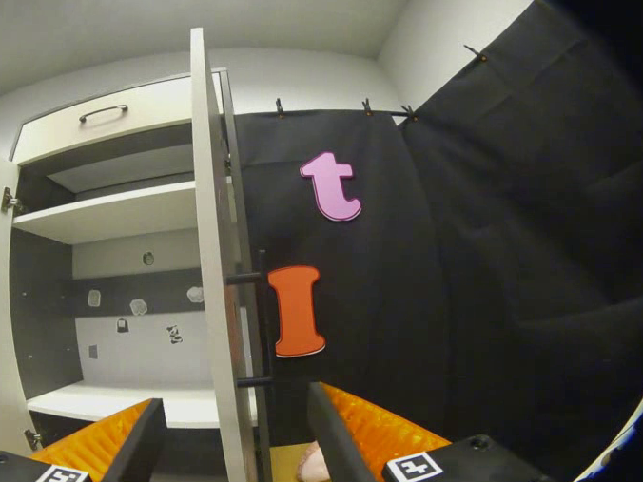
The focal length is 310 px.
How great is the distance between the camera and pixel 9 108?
1234 millimetres

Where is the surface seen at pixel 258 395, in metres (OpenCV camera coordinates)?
(-0.088, 0.283, 0.424)

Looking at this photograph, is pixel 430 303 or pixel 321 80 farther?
pixel 321 80

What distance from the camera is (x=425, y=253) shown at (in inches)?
40.94

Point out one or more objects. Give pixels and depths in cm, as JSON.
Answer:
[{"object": "drawer", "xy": [106, 124], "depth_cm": 48.6}, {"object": "shoe cabinet", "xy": [115, 203], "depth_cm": 46.5}]

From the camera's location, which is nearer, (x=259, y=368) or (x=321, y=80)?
(x=259, y=368)

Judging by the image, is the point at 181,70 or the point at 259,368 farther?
the point at 181,70

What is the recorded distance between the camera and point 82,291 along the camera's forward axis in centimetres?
65.5

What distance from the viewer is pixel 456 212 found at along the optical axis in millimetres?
1013

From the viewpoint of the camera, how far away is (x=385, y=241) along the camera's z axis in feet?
3.450

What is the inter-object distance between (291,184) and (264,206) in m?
0.135

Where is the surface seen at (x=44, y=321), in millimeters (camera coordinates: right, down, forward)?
(-649, 213, 475)

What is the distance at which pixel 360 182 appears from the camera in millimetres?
1110

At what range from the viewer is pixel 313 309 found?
3.171ft

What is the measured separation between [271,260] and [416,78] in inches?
80.14

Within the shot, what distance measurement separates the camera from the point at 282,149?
1108 mm

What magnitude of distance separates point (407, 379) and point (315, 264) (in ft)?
1.826

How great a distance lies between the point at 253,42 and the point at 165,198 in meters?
2.398
